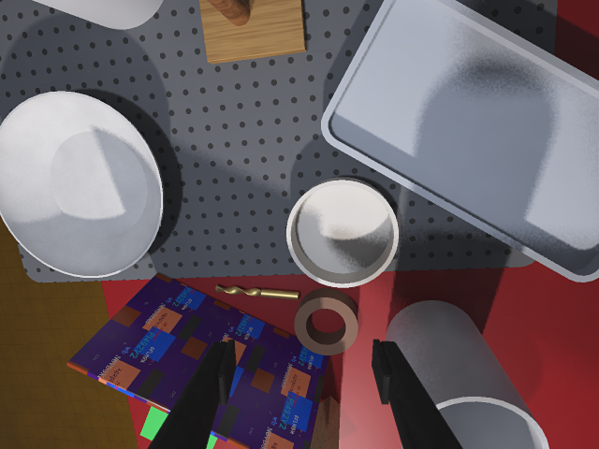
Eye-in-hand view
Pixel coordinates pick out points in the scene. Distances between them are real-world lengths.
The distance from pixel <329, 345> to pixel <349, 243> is 84 mm.
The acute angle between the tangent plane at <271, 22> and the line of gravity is 90°.
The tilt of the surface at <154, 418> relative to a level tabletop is 0°.
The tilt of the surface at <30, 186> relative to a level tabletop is 39°.
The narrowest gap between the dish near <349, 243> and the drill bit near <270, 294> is 25 mm.
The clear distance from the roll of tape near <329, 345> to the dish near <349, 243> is 12 mm.
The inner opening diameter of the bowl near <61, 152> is 138 mm.
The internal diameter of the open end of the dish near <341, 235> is 75 mm.
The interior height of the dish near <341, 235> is 20 mm.
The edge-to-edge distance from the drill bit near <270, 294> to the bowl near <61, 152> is 64 mm.
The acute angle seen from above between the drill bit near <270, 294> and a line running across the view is 2°.
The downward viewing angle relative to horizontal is 74°.
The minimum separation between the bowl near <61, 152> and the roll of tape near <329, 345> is 124 mm.
